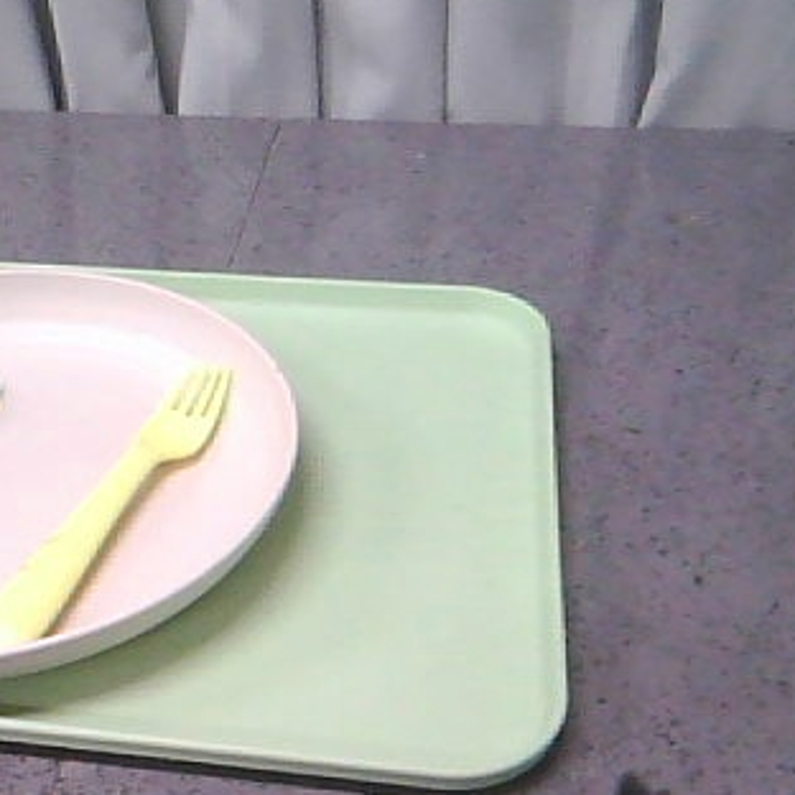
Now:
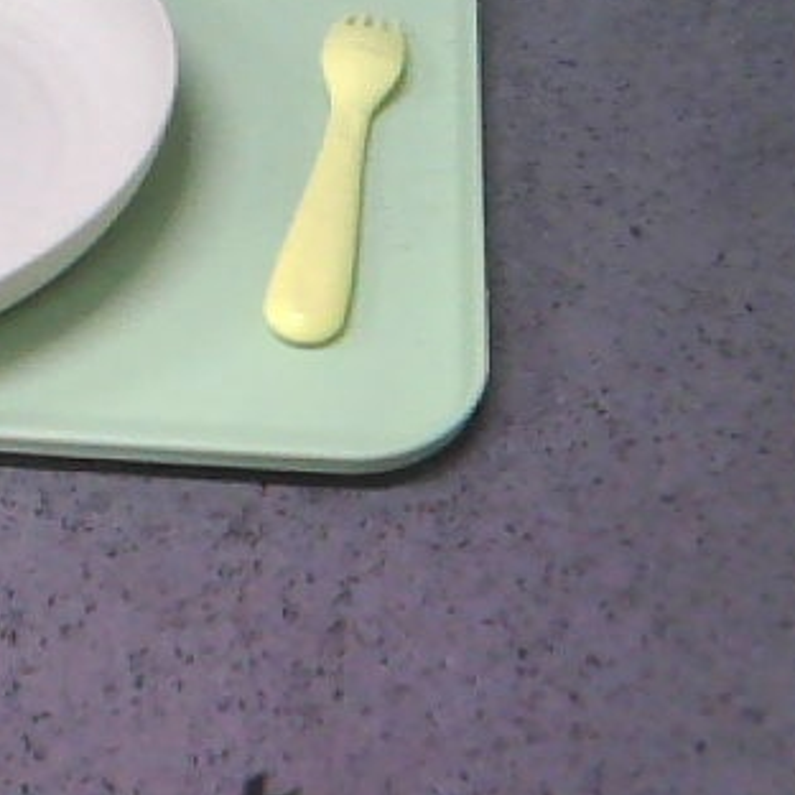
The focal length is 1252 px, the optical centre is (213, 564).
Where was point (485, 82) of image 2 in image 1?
[560, 443]
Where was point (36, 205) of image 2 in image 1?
[171, 538]
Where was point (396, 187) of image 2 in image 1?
[483, 532]
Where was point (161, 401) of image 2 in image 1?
[276, 716]
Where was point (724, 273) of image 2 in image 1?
[781, 621]
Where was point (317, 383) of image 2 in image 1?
[414, 705]
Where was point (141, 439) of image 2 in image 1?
[260, 752]
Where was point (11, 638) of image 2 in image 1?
out of view
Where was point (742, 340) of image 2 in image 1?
out of view
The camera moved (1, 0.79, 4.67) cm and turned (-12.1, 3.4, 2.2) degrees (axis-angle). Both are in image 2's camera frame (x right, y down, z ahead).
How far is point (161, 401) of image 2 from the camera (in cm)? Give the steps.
Match in image 1: (276, 716)
Lens distortion: small
Without the rotation = (276, 716) rotated by (12.1, -3.4, -2.2) degrees = (202, 449)
Disparity in y = 449 - 401 = 48 px
Pixels from centre = 449 - 564 = -115 px
Depth = (focal length * move down - pixels from centre * move ahead) / disparity = (1252 * 0.79 - (-115) * 4.67) / 48 = (989.08 - (-537.05)) / 48 = 1526.13 / 48 = 31.8 cm
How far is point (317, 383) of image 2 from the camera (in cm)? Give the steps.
Match in image 1: (414, 705)
Lens distortion: small
Without the rotation = (414, 705) rotated by (12.1, -3.4, -2.2) degrees = (338, 433)
Disparity in y = 433 - 383 = 50 px
Pixels from centre = 433 - 564 = -131 px
Depth = (focal length * move down - pixels from centre * move ahead) / disparity = (1252 * 0.79 - (-131) * 4.67) / 50 = (989.08 - (-611.77)) / 50 = 1600.85 / 50 = 32.0 cm
